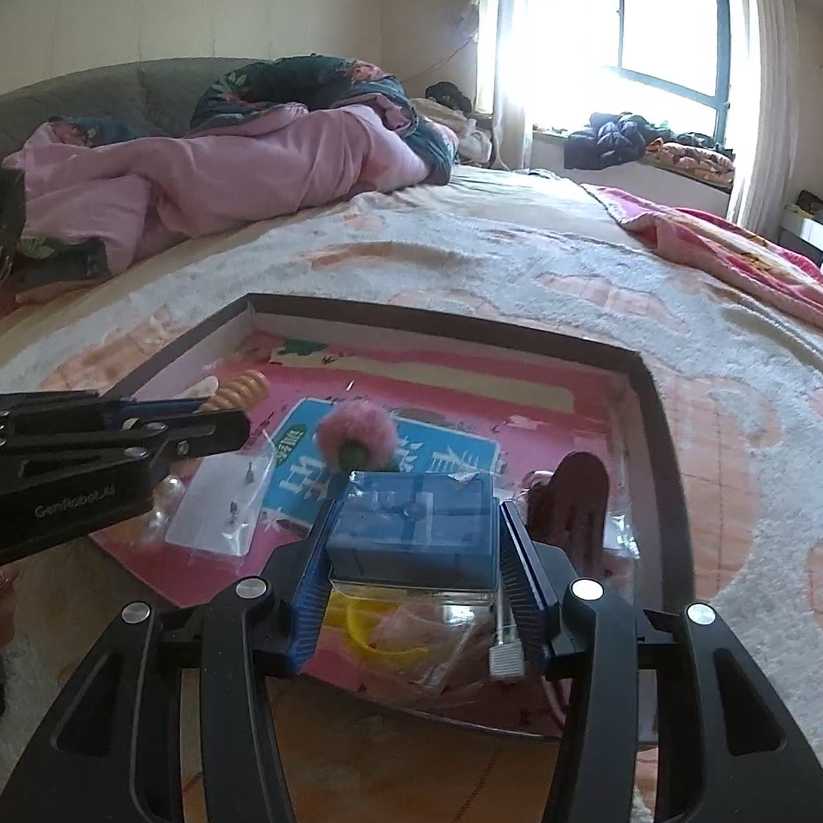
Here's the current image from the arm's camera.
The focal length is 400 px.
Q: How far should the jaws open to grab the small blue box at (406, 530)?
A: 4.1 centimeters
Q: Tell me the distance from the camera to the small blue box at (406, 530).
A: 9.5 centimeters
